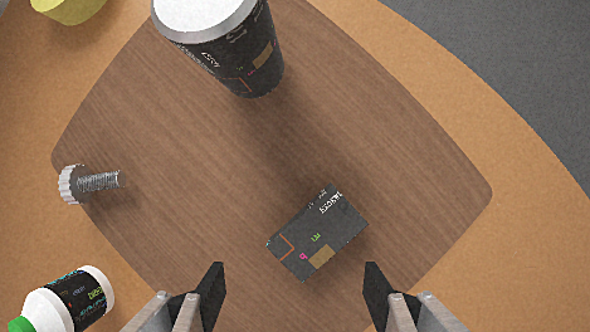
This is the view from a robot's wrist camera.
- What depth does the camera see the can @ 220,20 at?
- 4.4 in
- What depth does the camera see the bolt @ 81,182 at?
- 9.0 in
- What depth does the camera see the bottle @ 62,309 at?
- 7.3 in
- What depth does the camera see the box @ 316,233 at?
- 8.6 in
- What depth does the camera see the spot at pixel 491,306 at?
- 9.6 in
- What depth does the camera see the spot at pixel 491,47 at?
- 43.8 in
